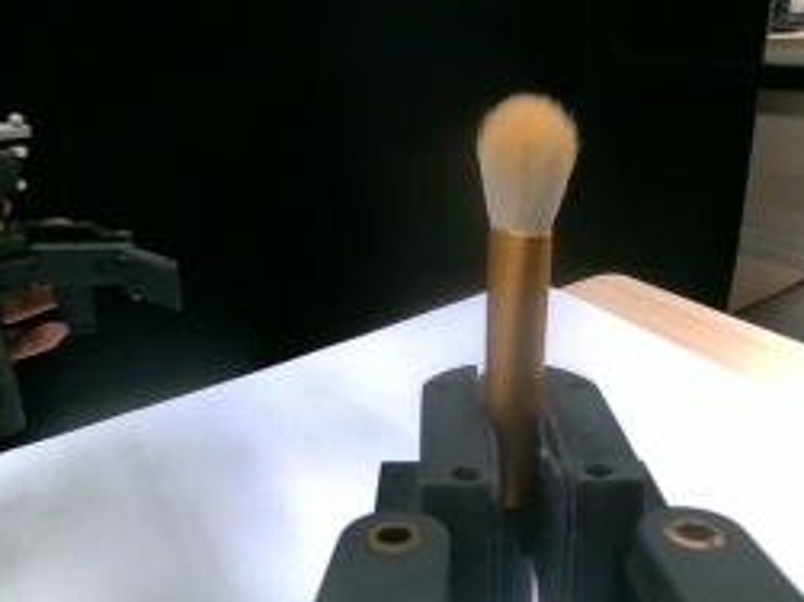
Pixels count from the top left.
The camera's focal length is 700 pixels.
Q1. How distant is the gold ferrule at <517, 248> from the makeup brush at <526, 136>, in cm? Leave out the unit.
A1. 1.2

Q2. Tell me the distance from the viewpoint to the gold ferrule. (in cm) Leave out the unit.
A2. 8.1

Q3. Give me a length estimate for the gold ferrule. (in cm) Leave out the unit.
A3. 3.5

